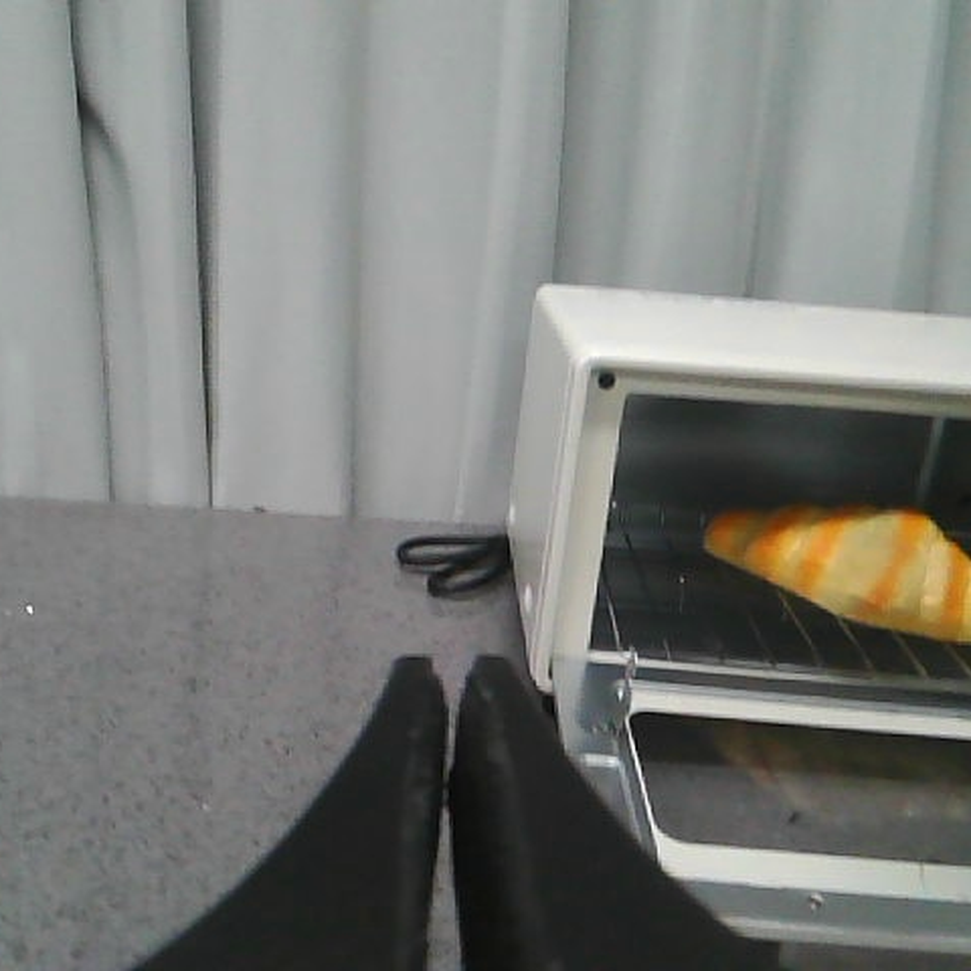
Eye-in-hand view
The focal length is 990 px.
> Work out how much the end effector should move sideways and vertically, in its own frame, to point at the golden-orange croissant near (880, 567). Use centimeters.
right: 20.3 cm and down: 14.6 cm
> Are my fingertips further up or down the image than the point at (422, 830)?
up
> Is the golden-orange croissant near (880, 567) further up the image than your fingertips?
yes
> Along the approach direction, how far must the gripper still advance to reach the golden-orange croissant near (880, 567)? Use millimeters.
319 mm
